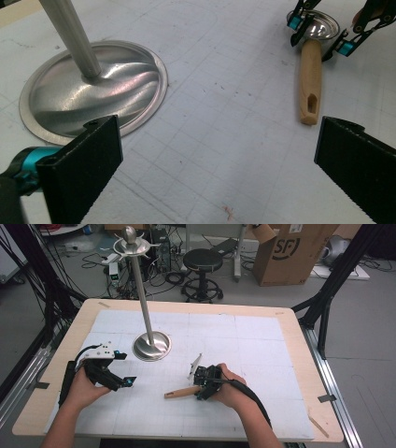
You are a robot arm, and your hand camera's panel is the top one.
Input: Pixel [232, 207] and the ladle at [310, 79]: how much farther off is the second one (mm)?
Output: 58 mm
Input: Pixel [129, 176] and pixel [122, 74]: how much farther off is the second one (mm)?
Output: 58 mm
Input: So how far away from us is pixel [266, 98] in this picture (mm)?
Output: 218 mm
